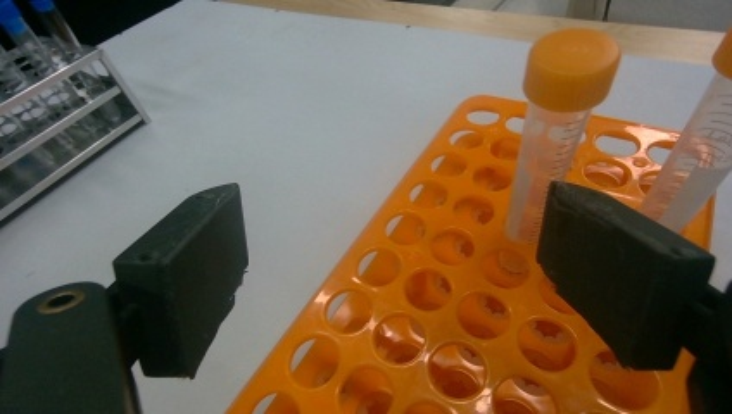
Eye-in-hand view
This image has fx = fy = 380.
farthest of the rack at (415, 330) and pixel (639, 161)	pixel (639, 161)
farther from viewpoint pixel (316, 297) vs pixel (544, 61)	pixel (316, 297)
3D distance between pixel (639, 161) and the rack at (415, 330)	133 millimetres
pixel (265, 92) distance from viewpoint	362 millimetres
